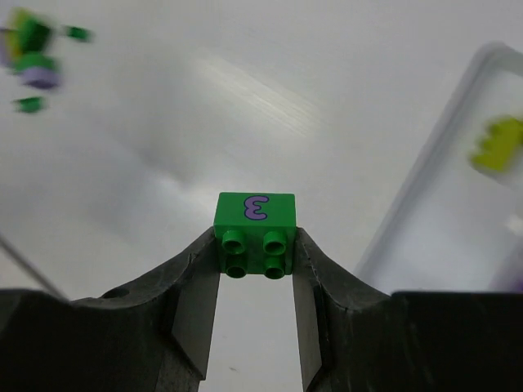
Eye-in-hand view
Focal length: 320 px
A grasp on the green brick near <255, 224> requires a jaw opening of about 3.3 centimeters.
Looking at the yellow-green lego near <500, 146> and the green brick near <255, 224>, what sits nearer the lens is the green brick.
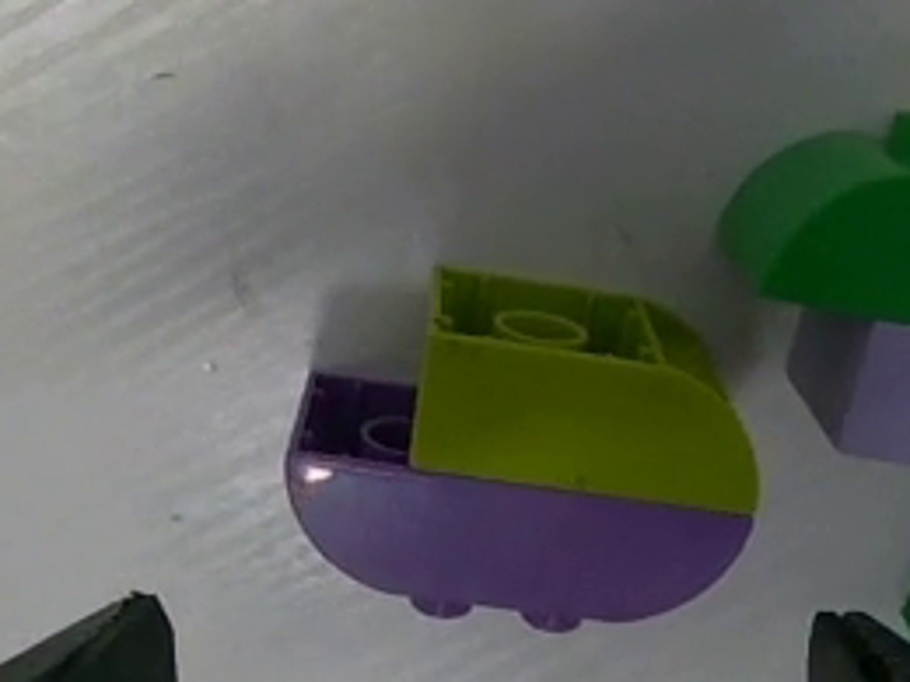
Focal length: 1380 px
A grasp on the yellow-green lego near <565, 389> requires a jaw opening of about 4.1 centimeters.
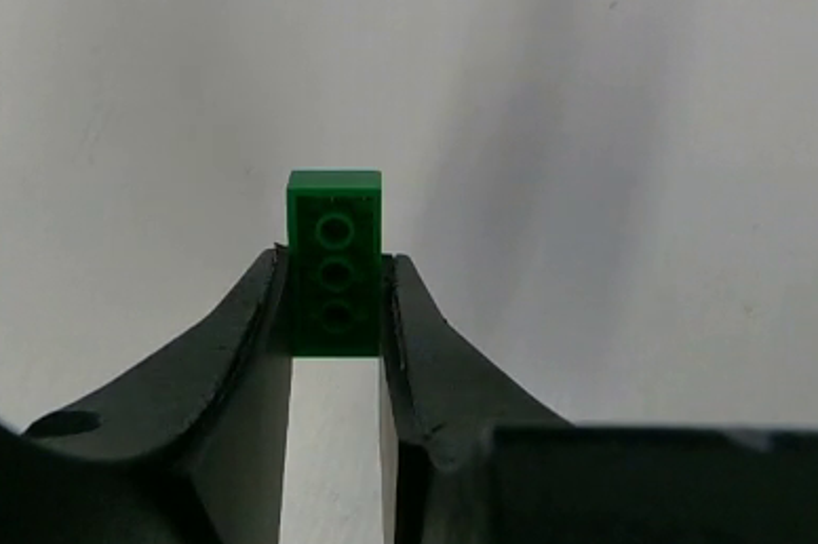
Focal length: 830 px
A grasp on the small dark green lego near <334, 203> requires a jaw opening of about 1.5 centimeters.
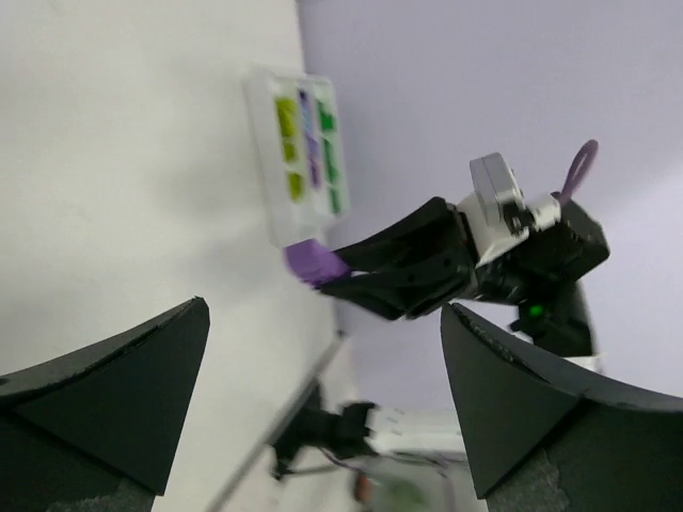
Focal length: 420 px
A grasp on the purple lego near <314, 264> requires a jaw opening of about 4.2 centimeters.
